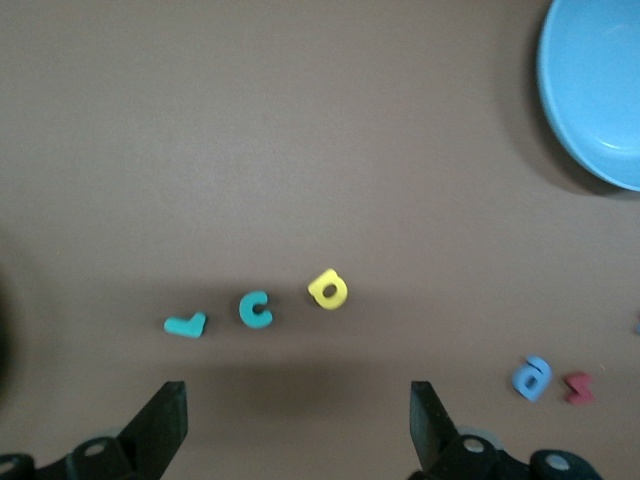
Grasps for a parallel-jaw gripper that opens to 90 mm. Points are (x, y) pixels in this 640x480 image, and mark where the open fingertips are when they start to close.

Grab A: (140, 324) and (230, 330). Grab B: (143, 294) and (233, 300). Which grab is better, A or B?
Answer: A

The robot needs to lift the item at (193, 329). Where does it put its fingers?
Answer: [[139, 312], [230, 333]]

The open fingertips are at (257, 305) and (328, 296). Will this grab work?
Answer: No

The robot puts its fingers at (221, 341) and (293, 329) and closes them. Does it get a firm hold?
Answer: No

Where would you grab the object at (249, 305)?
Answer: [[226, 313], [283, 302]]

